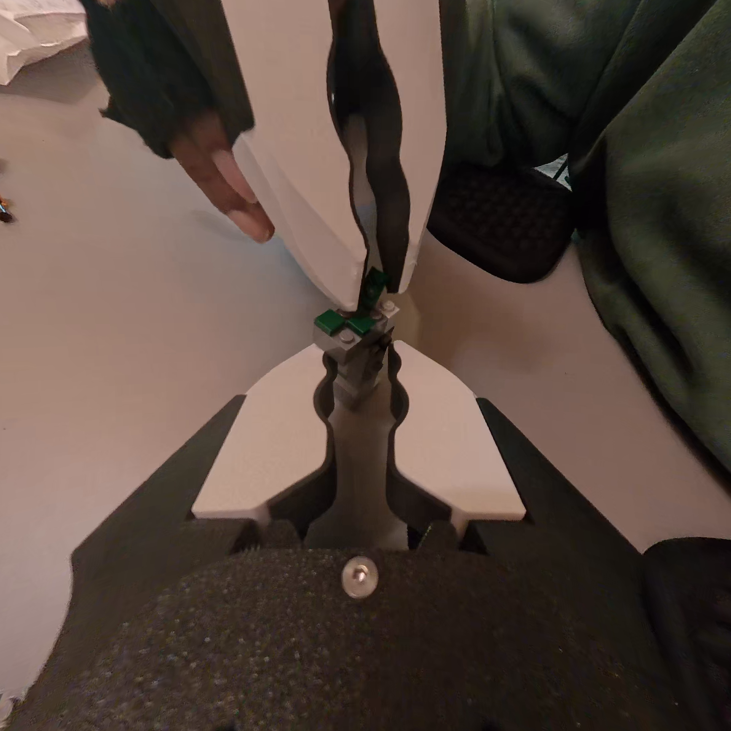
Given pixel x=517, y=250 and the small grey sub-assembly at x=348, y=344, the farther one from the lens is pixel x=517, y=250.
A string stretched from pixel x=130, y=20 to the small grey sub-assembly at x=348, y=344 would measure 9cm.
Relative to the camera, pixel x=554, y=143 sits at a depth of 28cm.
A string stretched from pixel x=74, y=329 to pixel x=462, y=687 would measure 21cm.
In this image, the depth of pixel x=347, y=162 is roughly 8cm.
